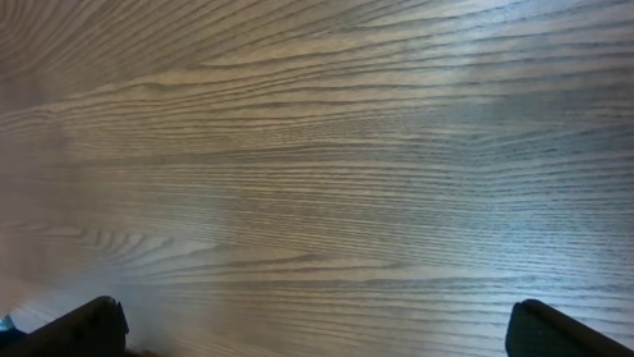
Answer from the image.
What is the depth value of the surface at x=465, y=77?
23cm
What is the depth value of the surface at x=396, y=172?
27cm
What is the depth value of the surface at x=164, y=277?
47cm
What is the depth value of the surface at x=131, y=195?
44cm
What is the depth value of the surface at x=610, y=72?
19cm
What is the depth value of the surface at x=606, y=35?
19cm
